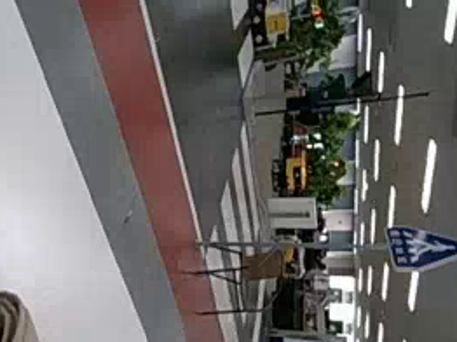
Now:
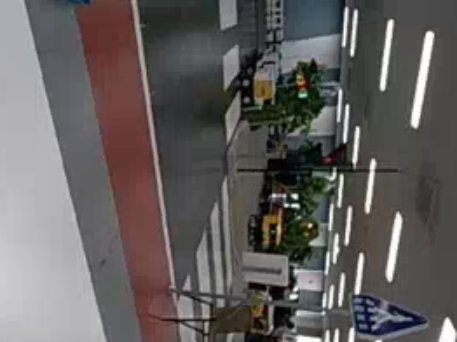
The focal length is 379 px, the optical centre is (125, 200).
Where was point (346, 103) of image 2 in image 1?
[367, 29]
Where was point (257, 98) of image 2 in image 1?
[270, 34]
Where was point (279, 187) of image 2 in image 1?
[301, 128]
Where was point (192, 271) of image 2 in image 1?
[218, 222]
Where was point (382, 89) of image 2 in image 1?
[409, 6]
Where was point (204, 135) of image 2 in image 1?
[217, 80]
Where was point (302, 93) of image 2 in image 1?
[319, 23]
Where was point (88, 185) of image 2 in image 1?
[100, 145]
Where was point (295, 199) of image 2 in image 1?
[318, 139]
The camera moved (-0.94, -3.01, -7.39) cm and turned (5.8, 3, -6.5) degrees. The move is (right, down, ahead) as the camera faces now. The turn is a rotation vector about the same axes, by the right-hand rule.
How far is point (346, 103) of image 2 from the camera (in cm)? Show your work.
Match in image 1: (367, 29)
Lens distortion: small
Corrected for the turn = (367, 29) rotated by (-5.8, -3, 6.5) degrees = (347, 103)
Disparity in x = 347 - 346 = 1 px, too small to triangulate
Depth ≈ 1091.3 cm
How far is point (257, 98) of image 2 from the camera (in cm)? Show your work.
Match in image 1: (270, 34)
Lens distortion: small
Corrected for the turn = (270, 34) rotated by (-5.8, -3, 6.5) degrees = (258, 96)
Disparity in y = 96 - 98 = -2 px, too small to triangulate
Depth ≈ 805.6 cm
